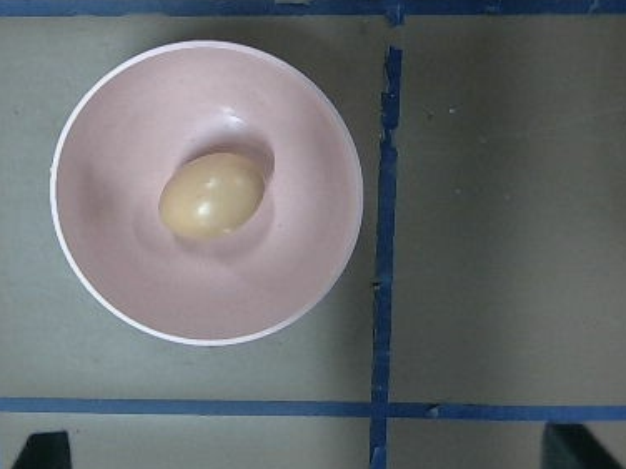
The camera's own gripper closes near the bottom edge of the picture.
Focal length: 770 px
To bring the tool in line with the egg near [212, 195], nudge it left.
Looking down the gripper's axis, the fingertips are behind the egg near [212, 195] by 24.1 centimeters.
